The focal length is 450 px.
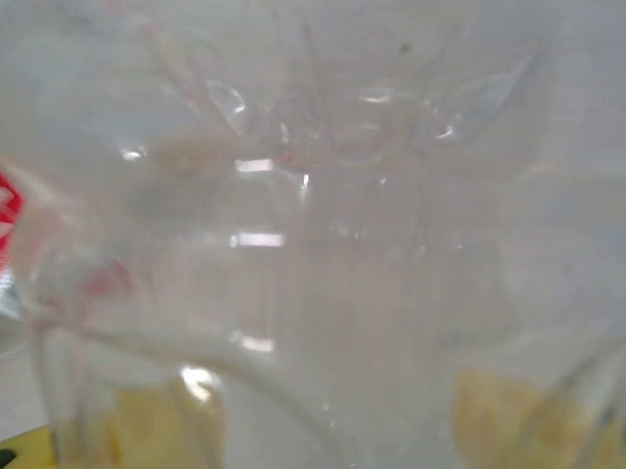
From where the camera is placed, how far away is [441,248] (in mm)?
216

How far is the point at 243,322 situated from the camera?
0.21 meters

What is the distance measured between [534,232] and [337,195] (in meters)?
0.10

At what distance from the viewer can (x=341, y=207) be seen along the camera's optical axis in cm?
22.7

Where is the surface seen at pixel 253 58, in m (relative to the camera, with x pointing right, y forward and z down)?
(-0.031, 0.237, -0.093)

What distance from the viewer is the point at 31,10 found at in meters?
0.22

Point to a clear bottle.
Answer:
[331, 239]

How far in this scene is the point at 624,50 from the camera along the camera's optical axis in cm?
23.9

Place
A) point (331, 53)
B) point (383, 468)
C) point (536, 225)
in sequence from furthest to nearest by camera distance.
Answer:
1. point (331, 53)
2. point (536, 225)
3. point (383, 468)

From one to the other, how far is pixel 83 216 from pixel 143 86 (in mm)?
72

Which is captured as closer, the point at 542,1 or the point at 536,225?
the point at 536,225

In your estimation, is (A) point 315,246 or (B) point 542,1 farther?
(B) point 542,1

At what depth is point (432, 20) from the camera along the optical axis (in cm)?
24.0

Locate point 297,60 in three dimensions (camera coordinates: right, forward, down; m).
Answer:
(-0.008, 0.237, -0.092)

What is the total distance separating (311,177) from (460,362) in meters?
0.11

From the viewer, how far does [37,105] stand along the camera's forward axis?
22.1 cm

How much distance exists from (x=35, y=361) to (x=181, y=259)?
0.238ft

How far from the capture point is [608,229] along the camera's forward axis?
0.21 metres
